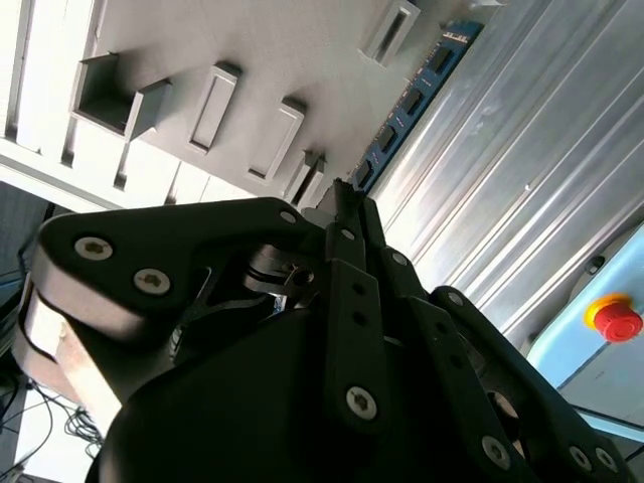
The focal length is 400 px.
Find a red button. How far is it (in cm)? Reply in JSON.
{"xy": [618, 322], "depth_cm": 29.0}
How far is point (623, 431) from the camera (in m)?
0.391
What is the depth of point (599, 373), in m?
0.351
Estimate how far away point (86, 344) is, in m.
0.071
